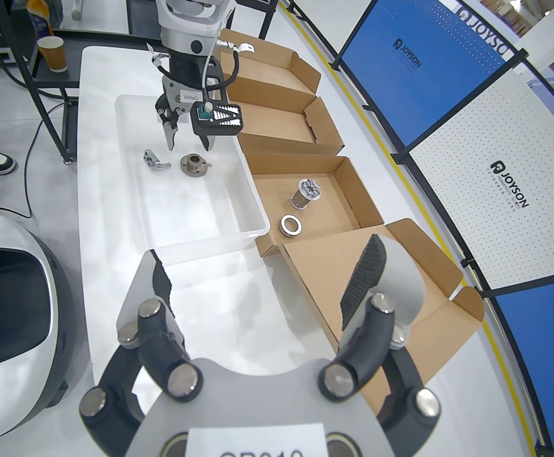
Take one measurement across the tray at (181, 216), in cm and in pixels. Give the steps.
Actual size: about 22.5 cm
Edges: (125, 182), (248, 167)
Apparent size = sqrt((248 - 125)^2 + (182 - 167)^2) = 124 px
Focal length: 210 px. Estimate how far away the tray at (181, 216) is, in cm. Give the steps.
Distance = focal length * actual size / apparent size = 210 * 22.5 / 124 = 38.1 cm
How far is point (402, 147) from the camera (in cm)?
208.3
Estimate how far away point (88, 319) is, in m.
0.268
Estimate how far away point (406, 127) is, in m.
2.010
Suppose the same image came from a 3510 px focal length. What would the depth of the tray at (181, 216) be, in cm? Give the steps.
Distance = focal length * actual size / apparent size = 3510 * 22.5 / 124 = 636.9 cm
